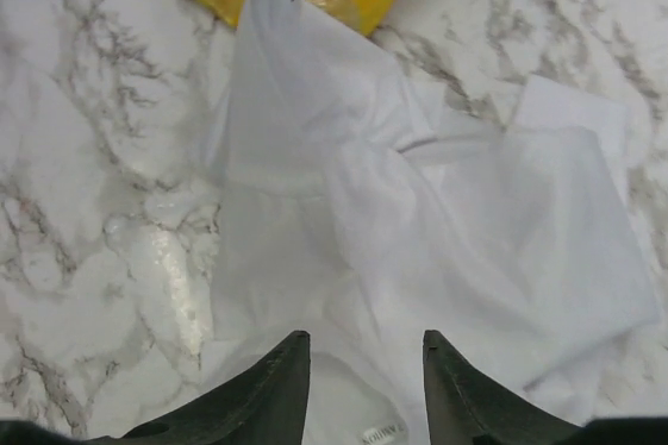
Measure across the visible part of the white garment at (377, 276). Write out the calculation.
Actual size ≈ 32.2 cm
Endpoints: (212, 286), (640, 261)
Size in pixels = sqrt((640 - 212)^2 + (286 - 261)^2) = 429 px
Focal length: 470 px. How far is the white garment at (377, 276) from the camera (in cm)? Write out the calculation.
Depth = focal length * actual size / size in pixels = 470 * 32.2 / 429 = 35.3 cm
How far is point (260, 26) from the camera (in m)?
0.210
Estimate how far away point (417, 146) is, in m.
0.400
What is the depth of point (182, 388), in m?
0.364
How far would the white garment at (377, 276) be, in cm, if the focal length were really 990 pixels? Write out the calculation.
Depth = focal length * actual size / size in pixels = 990 * 32.2 / 429 = 74.3 cm
